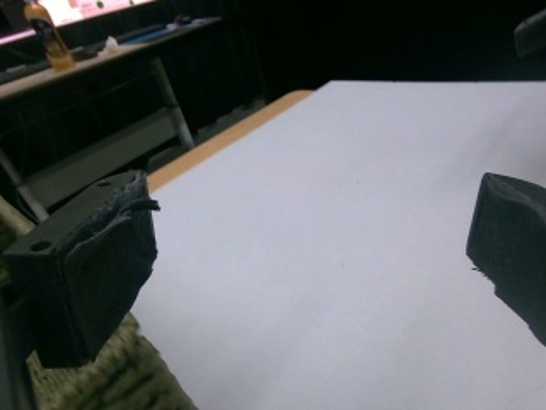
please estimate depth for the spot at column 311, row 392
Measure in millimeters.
205 millimeters from the camera.
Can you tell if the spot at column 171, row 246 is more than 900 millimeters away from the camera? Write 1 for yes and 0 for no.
0
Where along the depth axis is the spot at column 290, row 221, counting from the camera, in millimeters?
Depth: 347 millimeters.
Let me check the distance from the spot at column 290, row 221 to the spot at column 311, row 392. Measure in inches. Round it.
Around 7 inches, point to point.
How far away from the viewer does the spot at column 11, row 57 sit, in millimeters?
That's 1382 millimeters.
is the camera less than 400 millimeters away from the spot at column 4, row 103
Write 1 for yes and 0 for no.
0
